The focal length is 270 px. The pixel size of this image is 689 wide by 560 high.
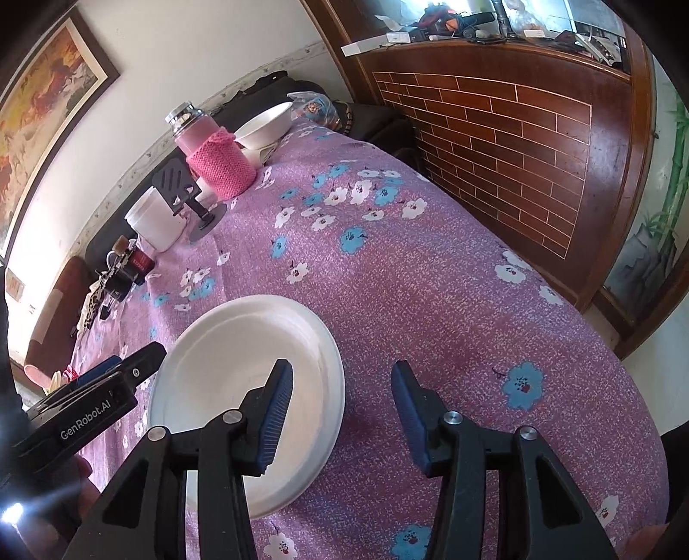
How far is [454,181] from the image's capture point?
36.09 inches

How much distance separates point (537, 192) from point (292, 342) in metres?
0.818

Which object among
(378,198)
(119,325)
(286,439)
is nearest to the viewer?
(286,439)

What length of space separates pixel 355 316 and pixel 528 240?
0.891 m

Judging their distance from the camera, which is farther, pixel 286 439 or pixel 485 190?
pixel 485 190

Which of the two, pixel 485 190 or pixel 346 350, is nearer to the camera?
pixel 346 350

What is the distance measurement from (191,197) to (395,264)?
0.345 metres

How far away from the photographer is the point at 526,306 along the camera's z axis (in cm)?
11.7

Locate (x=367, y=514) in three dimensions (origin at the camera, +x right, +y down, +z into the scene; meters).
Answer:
(0.014, 0.113, 0.104)

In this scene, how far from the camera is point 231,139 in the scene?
0.328 metres

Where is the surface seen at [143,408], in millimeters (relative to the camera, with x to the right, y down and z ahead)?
(-218, 123, 214)

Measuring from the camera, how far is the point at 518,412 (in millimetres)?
97

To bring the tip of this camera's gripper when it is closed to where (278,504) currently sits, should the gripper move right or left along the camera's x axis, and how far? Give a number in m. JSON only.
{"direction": "left", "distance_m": 0.027}

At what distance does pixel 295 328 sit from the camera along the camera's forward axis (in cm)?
14.6

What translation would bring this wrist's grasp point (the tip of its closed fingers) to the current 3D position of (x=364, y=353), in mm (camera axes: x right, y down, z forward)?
(14, -3, 30)

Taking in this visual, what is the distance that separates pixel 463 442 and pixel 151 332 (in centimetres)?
36.4

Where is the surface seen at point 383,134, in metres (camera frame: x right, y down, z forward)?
(0.175, -0.665, 0.920)

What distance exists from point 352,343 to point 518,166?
2.558 feet

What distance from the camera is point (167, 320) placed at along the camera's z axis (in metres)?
0.243

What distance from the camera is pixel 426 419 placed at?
7.7 centimetres

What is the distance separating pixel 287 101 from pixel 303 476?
152.5cm

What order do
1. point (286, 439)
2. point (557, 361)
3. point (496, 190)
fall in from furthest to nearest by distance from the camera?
point (496, 190) → point (286, 439) → point (557, 361)

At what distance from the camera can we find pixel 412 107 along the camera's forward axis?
819 millimetres

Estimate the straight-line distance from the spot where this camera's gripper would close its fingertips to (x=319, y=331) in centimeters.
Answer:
2.3

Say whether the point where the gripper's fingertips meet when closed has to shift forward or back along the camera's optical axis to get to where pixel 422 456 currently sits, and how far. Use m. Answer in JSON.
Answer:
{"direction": "back", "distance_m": 0.061}

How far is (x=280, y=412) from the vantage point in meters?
0.094

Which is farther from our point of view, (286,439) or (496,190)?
(496,190)
